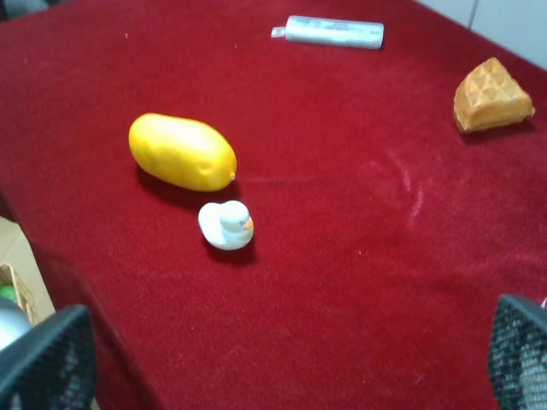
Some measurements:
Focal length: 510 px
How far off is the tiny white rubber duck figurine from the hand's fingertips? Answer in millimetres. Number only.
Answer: 324
